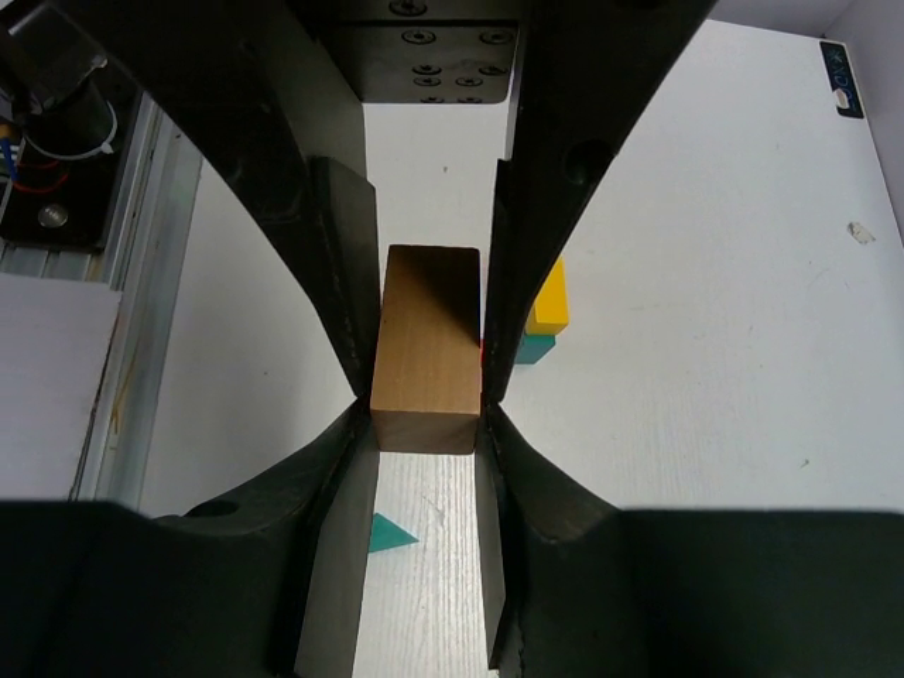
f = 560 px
Query: Is the gripper going to be short of the teal triangle even after moving 3 in in the direction it points?
(A) No
(B) Yes
Result: A
Query: How distant is the plain tan wooden block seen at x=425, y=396 from the gripper fingertips in inches? A rough figure will do.
Result: 1 in
